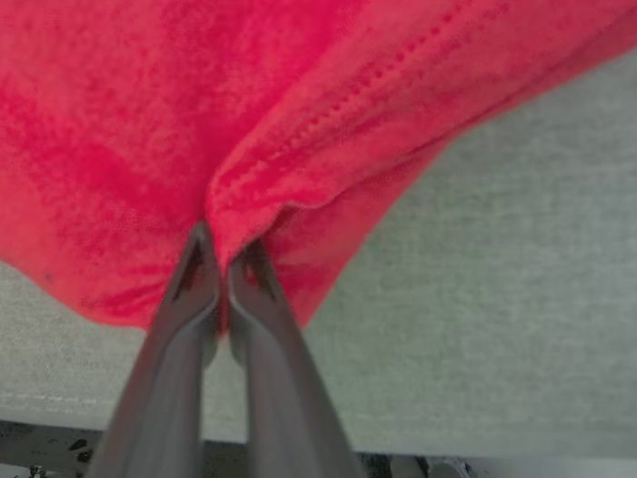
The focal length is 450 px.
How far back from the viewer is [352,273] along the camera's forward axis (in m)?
0.12

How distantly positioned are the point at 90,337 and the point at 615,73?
15.0 centimetres

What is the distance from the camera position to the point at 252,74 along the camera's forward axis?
99 mm

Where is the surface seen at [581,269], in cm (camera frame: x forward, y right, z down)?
(11.9, 6.0, 0.7)

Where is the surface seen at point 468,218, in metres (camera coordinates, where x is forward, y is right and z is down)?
(0.117, 0.035, -0.005)

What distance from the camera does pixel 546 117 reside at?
109 millimetres

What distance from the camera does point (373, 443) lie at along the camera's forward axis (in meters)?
0.13

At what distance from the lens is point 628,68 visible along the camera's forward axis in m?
0.11

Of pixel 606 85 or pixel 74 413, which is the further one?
pixel 74 413

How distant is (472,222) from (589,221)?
2.5cm

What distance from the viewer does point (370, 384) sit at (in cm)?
12.9

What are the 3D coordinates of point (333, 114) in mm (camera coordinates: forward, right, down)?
(94, 3, -26)

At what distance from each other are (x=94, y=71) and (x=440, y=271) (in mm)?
100

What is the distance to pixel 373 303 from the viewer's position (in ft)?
0.41

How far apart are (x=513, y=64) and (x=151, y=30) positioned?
7.8cm

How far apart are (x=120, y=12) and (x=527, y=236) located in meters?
0.11

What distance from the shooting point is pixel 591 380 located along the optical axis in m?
0.12

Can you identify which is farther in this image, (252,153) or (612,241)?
(612,241)

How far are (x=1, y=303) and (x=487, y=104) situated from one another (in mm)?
147

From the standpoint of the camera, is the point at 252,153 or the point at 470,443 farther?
the point at 470,443

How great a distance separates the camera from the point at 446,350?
0.411 feet
